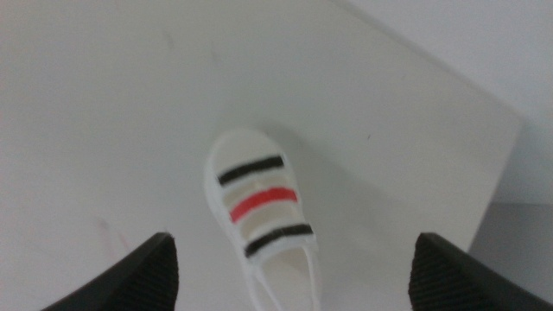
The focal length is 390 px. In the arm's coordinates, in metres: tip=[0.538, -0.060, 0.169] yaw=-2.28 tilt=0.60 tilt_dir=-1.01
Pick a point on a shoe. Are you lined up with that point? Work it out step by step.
Shoe: at (261, 212)
Where the gripper would land if lowered straight down: (251, 255)
Gap right in the image ≈ 0.005 m
Gap up in the image ≈ 0.024 m
Image right, in the arm's axes = (cos(yaw), sin(yaw)) = (cos(-2.28), sin(-2.28)) = (-0.651, -0.759)
Image up, in the arm's axes = (-sin(yaw), cos(yaw)) = (0.759, -0.651)
Move = gap right × image right + gap up × image up = 0.005 × (-0.651, -0.759) + 0.024 × (0.759, -0.651) = (0.015, -0.019) m
New position = tip + move = (0.538, -0.060) + (0.015, -0.019) = (0.553, -0.079) m
Distance to move = √(0.015² + (-0.019)²) = 0.024 m
Lined up (within 0.02 m)? 0.024 ≥ 0.02, so no
